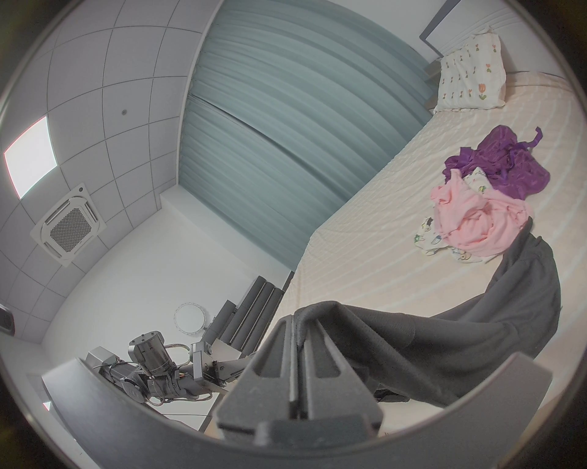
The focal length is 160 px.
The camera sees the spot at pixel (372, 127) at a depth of 118 cm.
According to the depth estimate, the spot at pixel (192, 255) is 255 cm from the camera.
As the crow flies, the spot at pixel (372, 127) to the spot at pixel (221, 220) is 270 cm.
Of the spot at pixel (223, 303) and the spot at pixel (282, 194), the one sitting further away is the spot at pixel (223, 303).
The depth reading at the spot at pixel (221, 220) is 279 cm.
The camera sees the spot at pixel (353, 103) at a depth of 110 cm.
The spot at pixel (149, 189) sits 208 cm from the camera.
